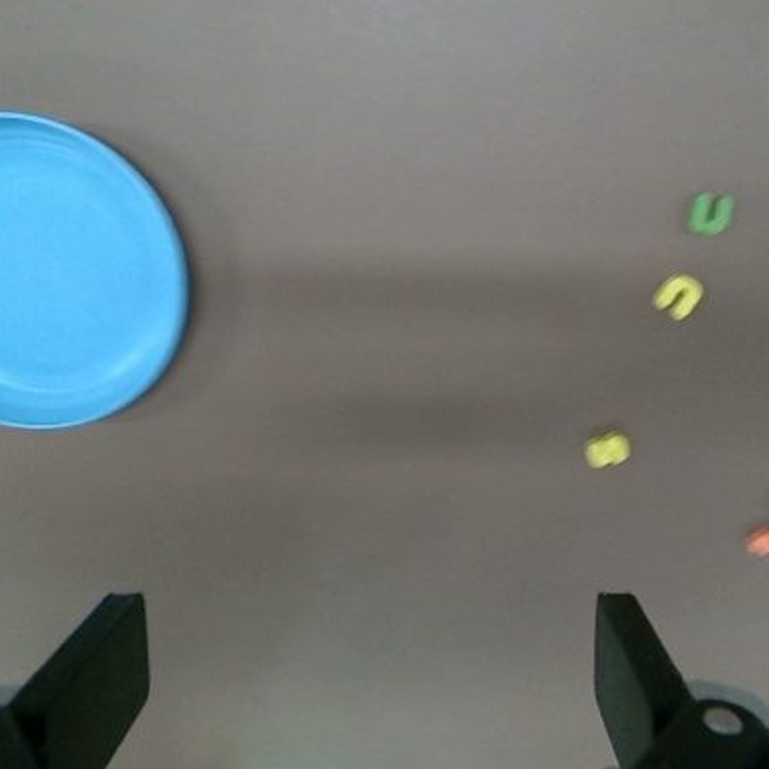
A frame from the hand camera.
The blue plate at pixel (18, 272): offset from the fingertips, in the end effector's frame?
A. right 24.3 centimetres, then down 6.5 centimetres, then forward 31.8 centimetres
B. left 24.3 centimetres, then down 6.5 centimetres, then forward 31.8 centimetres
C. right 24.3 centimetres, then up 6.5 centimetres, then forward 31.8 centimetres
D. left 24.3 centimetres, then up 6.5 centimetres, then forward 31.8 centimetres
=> D. left 24.3 centimetres, then up 6.5 centimetres, then forward 31.8 centimetres
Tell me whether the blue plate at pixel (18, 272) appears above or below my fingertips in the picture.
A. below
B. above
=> B. above
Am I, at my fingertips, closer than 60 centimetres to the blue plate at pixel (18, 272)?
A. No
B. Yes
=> B. Yes
